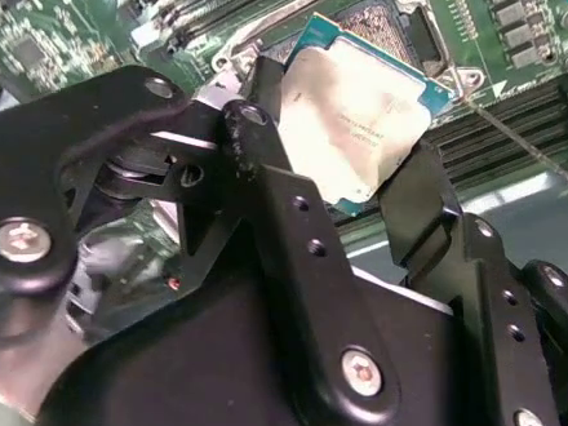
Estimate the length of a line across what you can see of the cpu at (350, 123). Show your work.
True size ≈ 4.2 cm
Edge pixels: (281, 83), (405, 155)
Size in pixels = sqrt((405 - 281)^2 + (155 - 83)^2) = 143 px
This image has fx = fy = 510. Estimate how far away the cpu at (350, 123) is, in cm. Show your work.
Distance from the camera = focal length * true size / size in pixels = 510 * 4.2 / 143 = 15.0 cm
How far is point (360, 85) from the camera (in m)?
0.141
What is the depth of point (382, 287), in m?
0.092
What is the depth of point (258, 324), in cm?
7.2
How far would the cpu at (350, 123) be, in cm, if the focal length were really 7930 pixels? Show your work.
Distance from the camera = focal length * true size / size in pixels = 7930 * 4.2 / 143 = 232.9 cm
